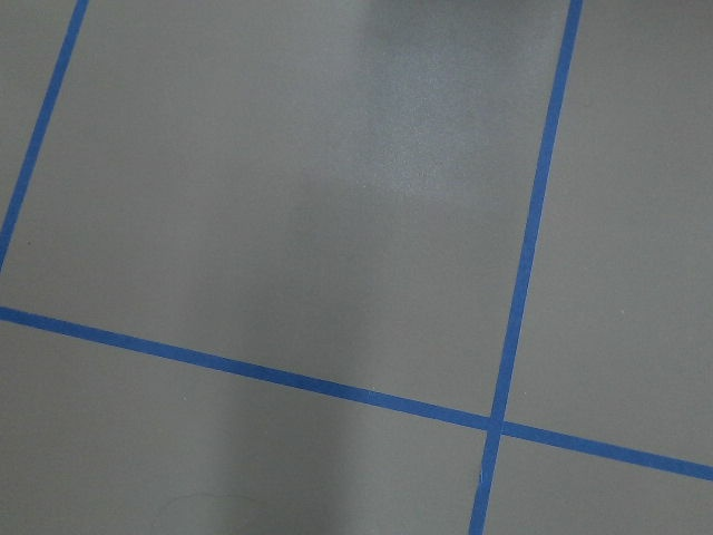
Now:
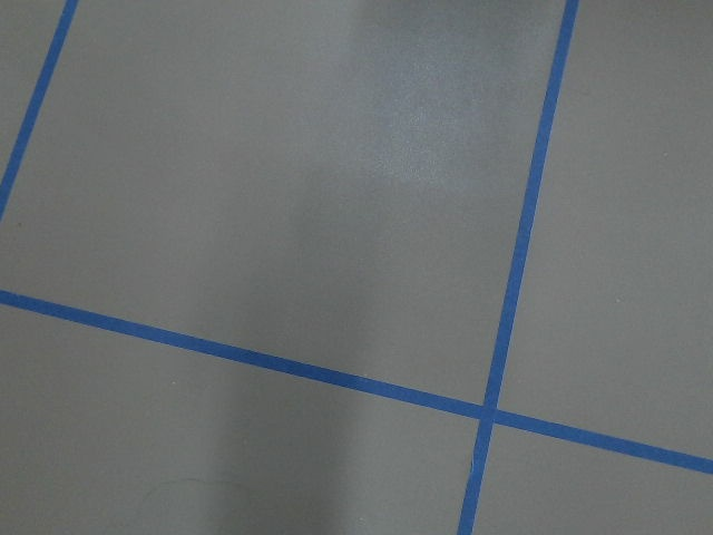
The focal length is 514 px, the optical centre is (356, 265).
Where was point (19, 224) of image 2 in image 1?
[28, 243]
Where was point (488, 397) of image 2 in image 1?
[495, 408]
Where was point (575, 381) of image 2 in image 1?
[581, 392]
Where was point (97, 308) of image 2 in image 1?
[107, 325]
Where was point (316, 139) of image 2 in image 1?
[322, 155]
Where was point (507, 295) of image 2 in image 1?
[512, 308]
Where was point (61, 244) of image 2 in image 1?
[70, 262]
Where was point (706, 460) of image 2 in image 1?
[712, 469]
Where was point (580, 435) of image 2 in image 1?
[587, 445]
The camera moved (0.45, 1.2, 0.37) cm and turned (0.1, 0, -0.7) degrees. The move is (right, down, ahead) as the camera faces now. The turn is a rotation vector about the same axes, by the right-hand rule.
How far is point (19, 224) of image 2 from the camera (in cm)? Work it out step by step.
Same point in image 1: (28, 243)
Lens distortion: small
Corrected for the turn = (28, 243) rotated by (-0.1, 0, 0.7) degrees = (28, 240)
Disparity in y = 240 − 224 = 16 px
Pixels from centre = 240 − 265 = -25 px
Depth = (focal length × move down − pixels from centre × move ahead) / disparity = (514 × 1.2 − (-25) × 0.37) / 16 = (616.8 − (-9.25)) / 16 = 626.05 / 16 = 39.1 cm
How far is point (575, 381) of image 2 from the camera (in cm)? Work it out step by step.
Same point in image 1: (581, 392)
Lens distortion: small
Corrected for the turn = (581, 392) rotated by (-0.1, 0, 0.7) degrees = (580, 396)
Disparity in y = 396 − 381 = 15 px
Pixels from centre = 396 − 265 = 131 px
Depth = (focal length × move down − pixels from centre × move ahead) / disparity = (514 × 1.2 − 131 × 0.37) / 15 = (616.8 − 48.47) / 15 = 568.33 / 15 = 37.9 cm
